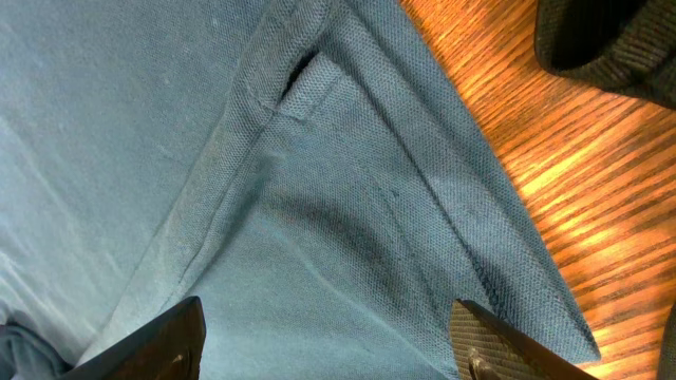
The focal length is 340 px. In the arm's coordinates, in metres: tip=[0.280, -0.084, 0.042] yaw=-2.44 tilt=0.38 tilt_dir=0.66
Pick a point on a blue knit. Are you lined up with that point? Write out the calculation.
Blue knit: at (316, 211)
Spot straight below the gripper: (380, 232)
Gap right in the image ≈ -0.028 m
Gap up in the image ≈ 0.004 m
Image right, in the arm's axes = (cos(yaw), sin(yaw)) = (cos(-2.44), sin(-2.44)) = (-0.764, -0.645)
Image up, in the arm's axes = (-sin(yaw), cos(yaw)) = (0.645, -0.764)
Move = gap right × image right + gap up × image up = -0.028 × (-0.764, -0.645) + 0.004 × (0.645, -0.764) = (0.024, 0.015) m
Goal = tip + move = (0.280, -0.084) + (0.024, 0.015) = (0.304, -0.069) m
Distance to move = √(0.024² + 0.015²) = 0.028 m
Lined up (within 0.02 m)? 0.028 ≥ 0.02, so no
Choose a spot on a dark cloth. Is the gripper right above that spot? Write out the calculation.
Dark cloth: at (612, 38)
Spot straight below the gripper: (380, 232)
Gap right in the image ≈ 0.054 m
Gap up in the image ≈ 0.071 m
Image right, in the arm's axes = (cos(yaw), sin(yaw)) = (cos(-2.44), sin(-2.44)) = (-0.764, -0.645)
Image up, in the arm's axes = (-sin(yaw), cos(yaw)) = (0.645, -0.764)
Move = gap right × image right + gap up × image up = 0.054 × (-0.764, -0.645) + 0.071 × (0.645, -0.764) = (0.005, -0.089) m
Goal = tip + move = (0.280, -0.084) + (0.005, -0.089) = (0.285, -0.173) m
Distance to move = √(0.005² + (-0.089)²) = 0.089 m
Lined up (within 0.02 m)? 0.089 ≥ 0.02, so no
